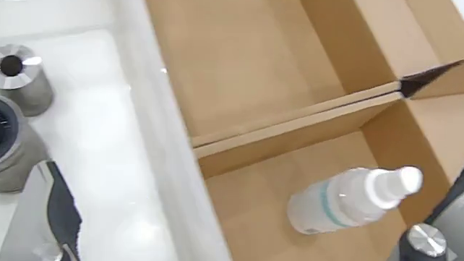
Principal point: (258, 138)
- Using a camera-centered coordinate system with x right, y up, z backward, where is the slotted cylinder, in millimetres?
= (-166, 43, -244)
- Output the position of the spray bottle relative to the camera: x, y, z in millimetres, axes x right, y up, z backward.
= (62, -45, -236)
